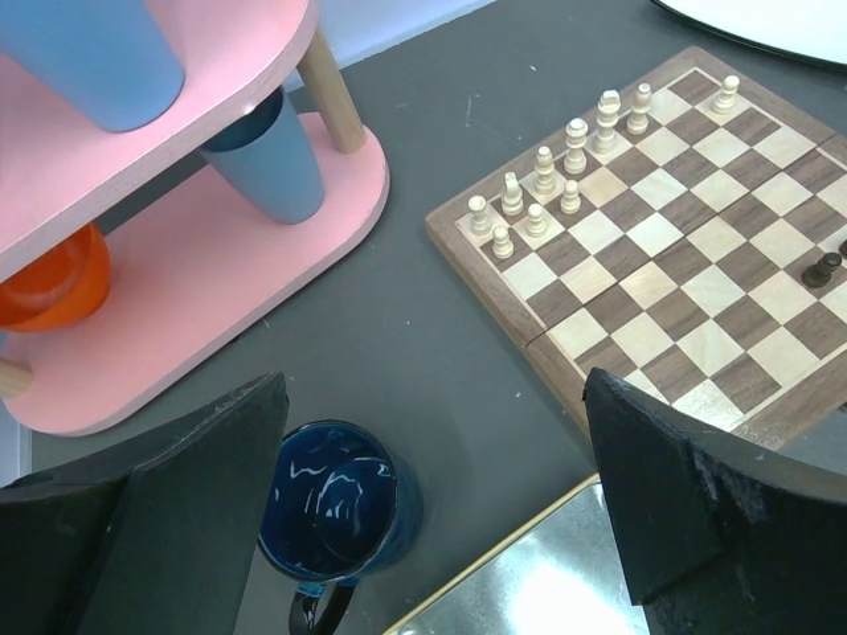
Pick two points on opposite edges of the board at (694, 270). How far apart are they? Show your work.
Real size ≈ 29.4 cm
Edge pixels: (586, 114), (805, 428)
Size in the image = sqrt((805 - 586)^2 + (428 - 114)^2) = 383 px
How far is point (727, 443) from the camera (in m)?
0.09
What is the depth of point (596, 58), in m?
0.50
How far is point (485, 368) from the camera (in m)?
0.39
